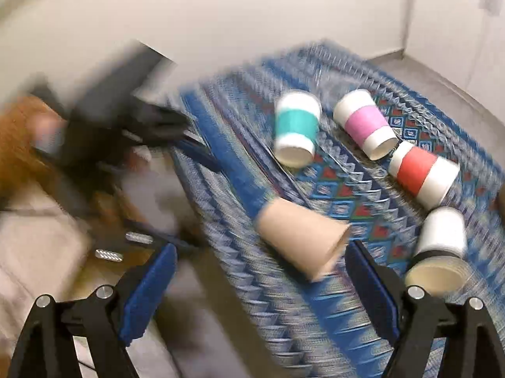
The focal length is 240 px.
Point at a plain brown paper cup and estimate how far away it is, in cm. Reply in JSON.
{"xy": [310, 239], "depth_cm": 21.2}
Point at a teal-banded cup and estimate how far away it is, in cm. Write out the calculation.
Location: (297, 109)
Opposite edges: (275, 128), (317, 130)
Size in the image = sqrt((317 - 275)**2 + (130 - 128)**2) = 42 px
Real size ~ 5.9 cm
Depth = focal length * real size / size in the image = 240 * 5.9 / 42 = 33.7 cm
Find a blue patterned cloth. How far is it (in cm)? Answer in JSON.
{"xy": [316, 329], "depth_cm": 21.0}
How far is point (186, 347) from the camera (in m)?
0.541
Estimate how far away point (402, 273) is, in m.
0.230
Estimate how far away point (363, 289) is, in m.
0.089
